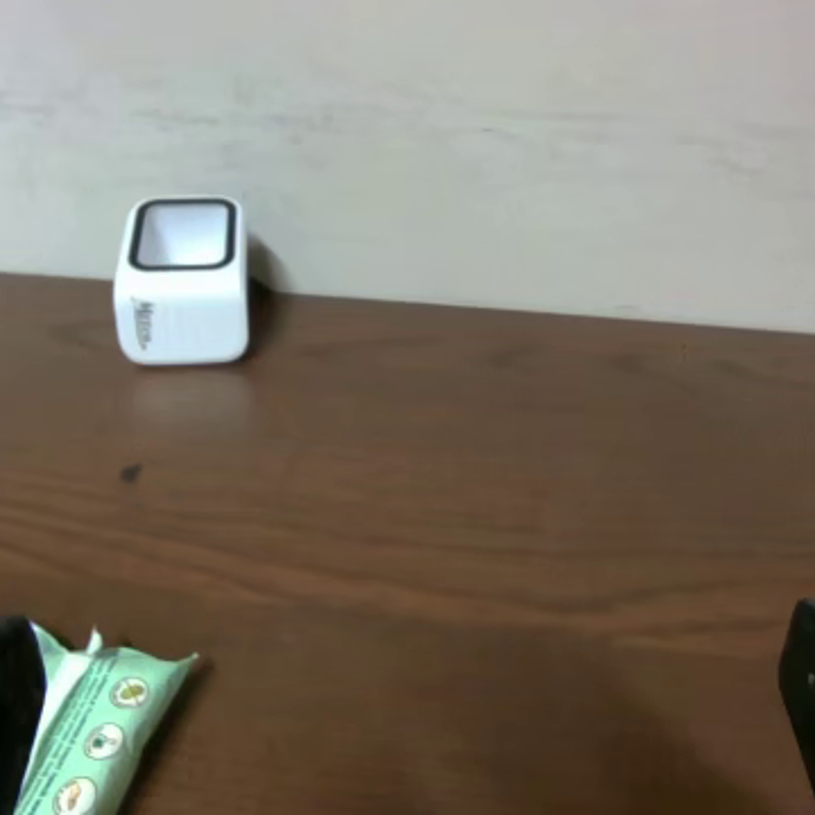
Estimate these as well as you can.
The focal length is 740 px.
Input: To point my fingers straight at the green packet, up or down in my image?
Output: down
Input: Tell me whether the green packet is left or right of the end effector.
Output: left
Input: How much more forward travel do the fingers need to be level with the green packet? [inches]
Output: 4.5
